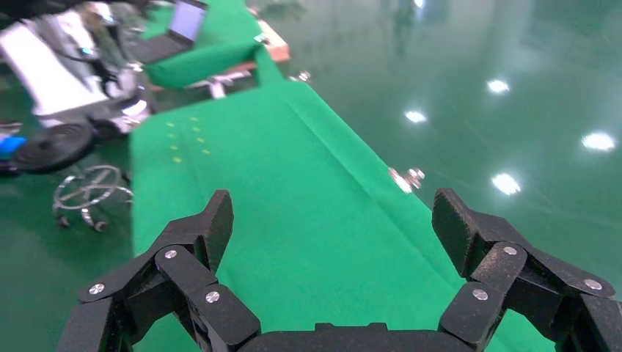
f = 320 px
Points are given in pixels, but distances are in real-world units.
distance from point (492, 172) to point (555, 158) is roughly 14.1 cm
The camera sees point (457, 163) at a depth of 71.2 cm.
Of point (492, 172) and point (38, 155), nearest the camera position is point (492, 172).
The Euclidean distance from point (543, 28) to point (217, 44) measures 125.2 cm.
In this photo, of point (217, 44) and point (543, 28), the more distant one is point (217, 44).
